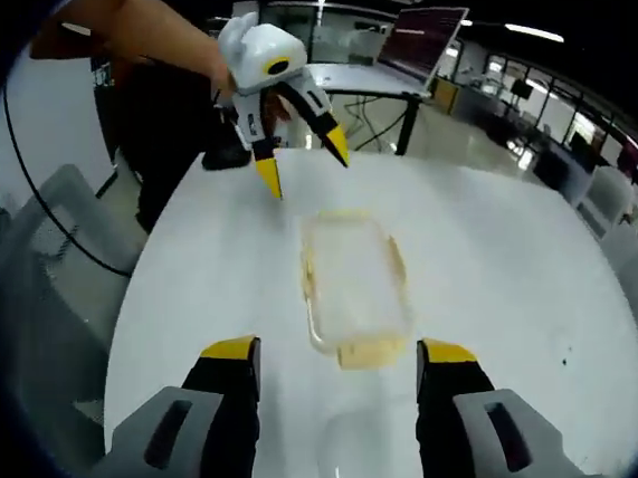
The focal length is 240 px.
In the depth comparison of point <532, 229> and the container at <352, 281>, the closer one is the container at <352, 281>.
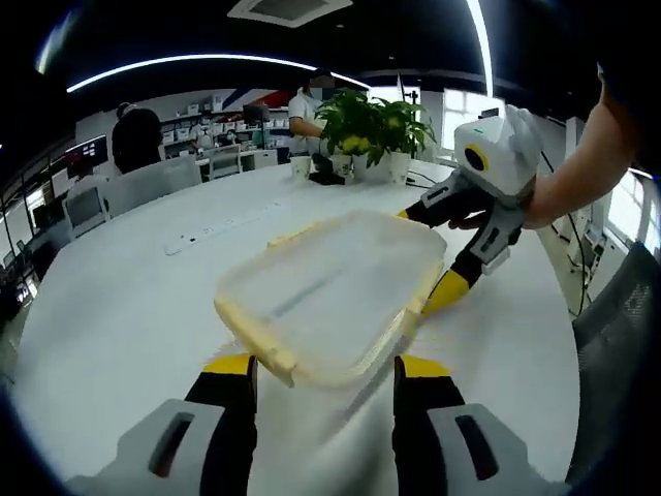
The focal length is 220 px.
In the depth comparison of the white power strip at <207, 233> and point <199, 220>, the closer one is the white power strip at <207, 233>.
